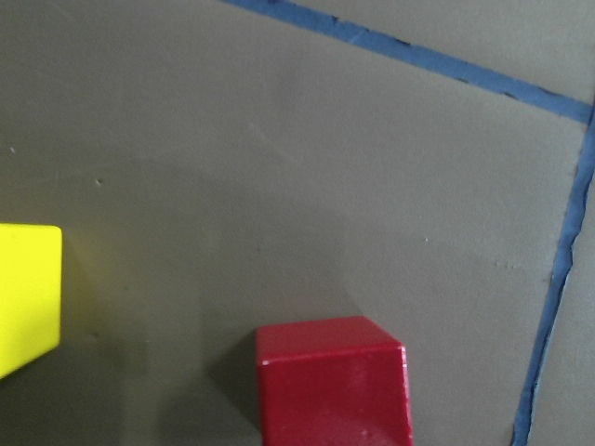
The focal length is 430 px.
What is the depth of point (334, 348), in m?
0.14
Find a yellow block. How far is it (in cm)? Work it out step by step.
Pixel: (29, 296)
Opposite edges: (31, 224), (31, 361)
Size in the image = 361 - 224 = 137 px
Actual size ~ 4.9 cm
Distance from the camera = focal length * actual size / size in the image = 430 * 4.9 / 137 = 15.4 cm
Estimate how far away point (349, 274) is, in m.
0.19
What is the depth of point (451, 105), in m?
0.20
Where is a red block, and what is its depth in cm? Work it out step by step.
Pixel: (335, 381)
Opposite edges: (259, 389), (407, 379)
Size in the image = sqrt((407 - 259)**2 + (389 - 379)**2) = 148 px
Actual size ~ 5.0 cm
Distance from the camera = focal length * actual size / size in the image = 430 * 5.0 / 148 = 14.5 cm
